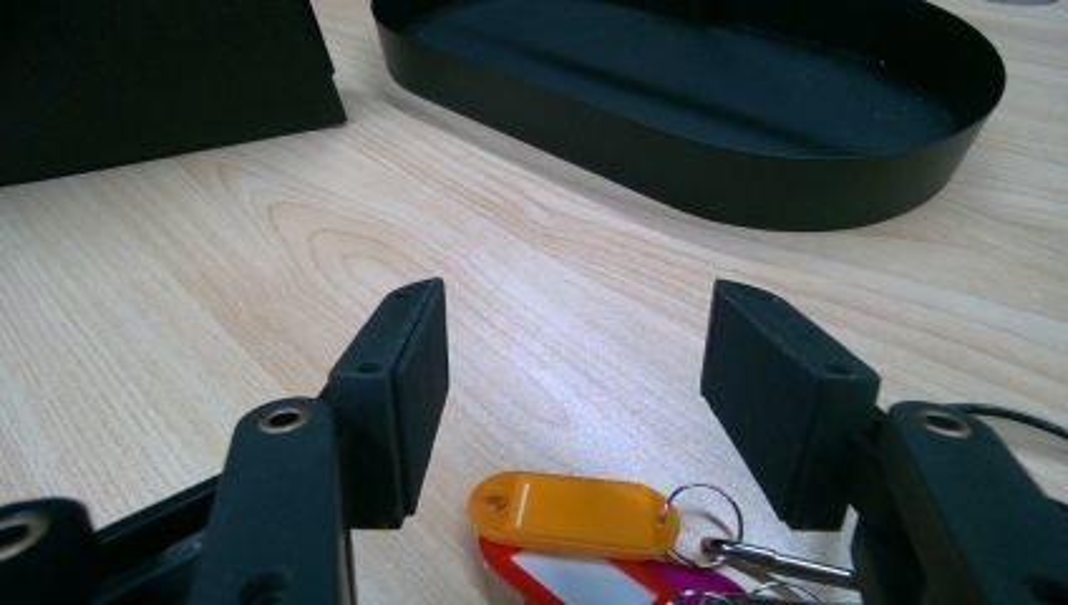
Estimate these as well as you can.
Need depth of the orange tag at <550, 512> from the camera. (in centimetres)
Approximately 12.3 cm.
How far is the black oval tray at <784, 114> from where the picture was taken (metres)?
Approximately 0.237 m.
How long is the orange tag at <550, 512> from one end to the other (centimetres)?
Approximately 4.7 cm.
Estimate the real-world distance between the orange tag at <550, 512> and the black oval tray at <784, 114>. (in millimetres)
Approximately 202 mm.
